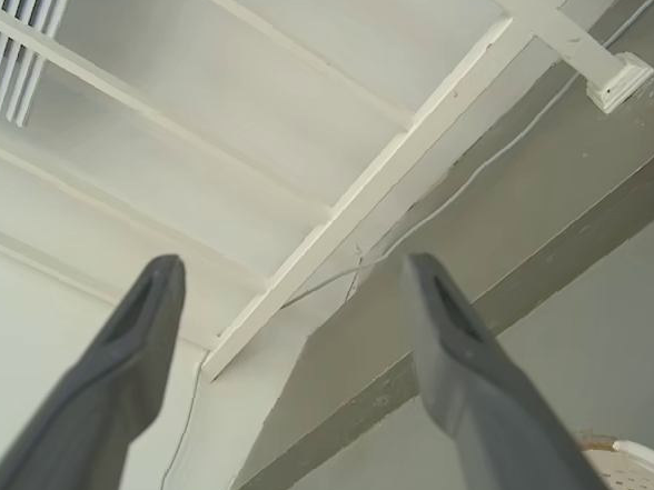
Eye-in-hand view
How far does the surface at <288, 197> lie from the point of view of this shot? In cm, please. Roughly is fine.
84 centimeters.
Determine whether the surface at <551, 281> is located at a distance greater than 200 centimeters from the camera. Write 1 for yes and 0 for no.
0
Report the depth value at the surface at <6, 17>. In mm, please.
681 millimeters.
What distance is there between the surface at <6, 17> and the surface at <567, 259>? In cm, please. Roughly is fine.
81 centimeters.
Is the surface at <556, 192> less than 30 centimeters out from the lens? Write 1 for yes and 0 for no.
0
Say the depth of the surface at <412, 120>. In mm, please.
765 millimeters.
